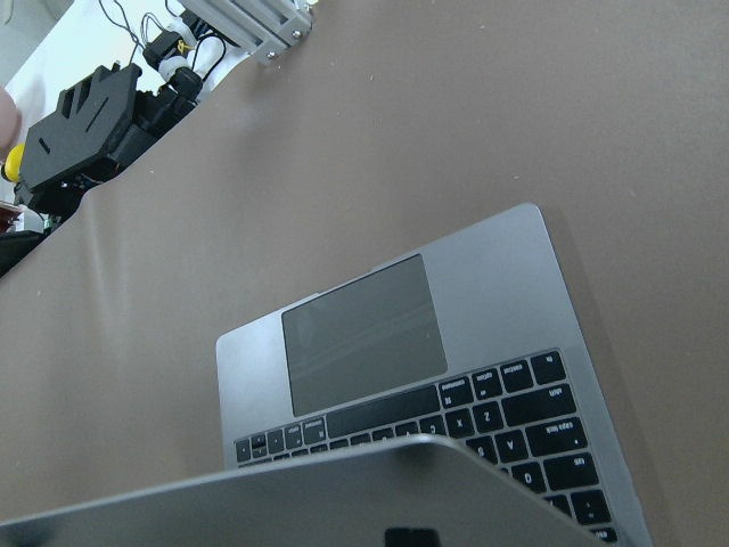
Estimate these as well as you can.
How far does point (399, 471) lie from the point of view of this shot?
1: 11.6 cm 2: 25.0 cm
-> 1
am i right that point (636, 75) is further from camera than point (402, 467)
1: Yes 2: No
-> 1
Which is closest to the camera between point (154, 361) and point (488, 170)?
1: point (154, 361) 2: point (488, 170)
-> 2
please estimate depth for point (243, 264)
1: 6.1 cm 2: 24.4 cm 3: 48.9 cm 4: 12.1 cm
-> 3
How far into the scene is point (681, 111), counting from the camera?
1: 50.3 cm 2: 29.8 cm
-> 2
How far do you reckon point (399, 471) is from point (243, 264)?
1: 39.5 cm 2: 10.7 cm 3: 5.6 cm 4: 20.5 cm
-> 1
